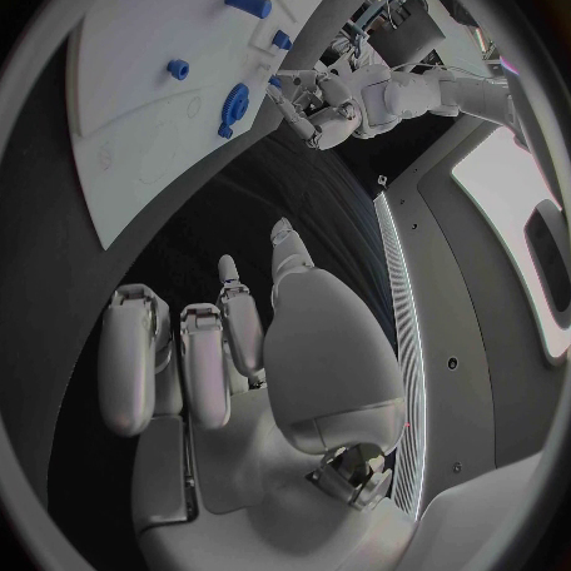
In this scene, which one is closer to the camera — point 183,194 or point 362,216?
point 183,194

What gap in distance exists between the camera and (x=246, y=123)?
12.49 inches

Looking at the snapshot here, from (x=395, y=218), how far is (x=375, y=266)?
109.9 centimetres

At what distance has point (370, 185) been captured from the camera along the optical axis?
2.55 m

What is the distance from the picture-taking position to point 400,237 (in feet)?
6.47

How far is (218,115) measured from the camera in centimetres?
20.3

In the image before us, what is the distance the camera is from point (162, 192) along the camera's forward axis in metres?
0.21

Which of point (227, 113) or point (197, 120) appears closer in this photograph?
point (197, 120)

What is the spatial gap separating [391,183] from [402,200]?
0.53 metres

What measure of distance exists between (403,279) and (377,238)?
0.57m

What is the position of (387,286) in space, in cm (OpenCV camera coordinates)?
(119.3, 0.3, 177.2)

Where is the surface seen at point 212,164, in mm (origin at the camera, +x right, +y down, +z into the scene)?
(-170, -230, 335)

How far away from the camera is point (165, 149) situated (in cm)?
14.6

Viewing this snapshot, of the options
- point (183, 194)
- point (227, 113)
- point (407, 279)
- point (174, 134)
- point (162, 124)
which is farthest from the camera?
point (407, 279)

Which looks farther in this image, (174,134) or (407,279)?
(407,279)

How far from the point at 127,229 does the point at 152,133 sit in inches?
4.92

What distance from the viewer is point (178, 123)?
13.7cm

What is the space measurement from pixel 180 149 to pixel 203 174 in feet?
0.55

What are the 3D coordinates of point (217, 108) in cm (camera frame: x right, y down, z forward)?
(-9.8, -21.4, 18.6)

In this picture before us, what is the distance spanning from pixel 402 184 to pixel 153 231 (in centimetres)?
313.0

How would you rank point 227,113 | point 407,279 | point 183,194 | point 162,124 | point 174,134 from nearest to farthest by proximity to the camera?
1. point 162,124
2. point 174,134
3. point 227,113
4. point 183,194
5. point 407,279

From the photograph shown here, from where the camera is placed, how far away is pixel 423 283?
1.48 meters

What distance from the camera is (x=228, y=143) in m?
0.34
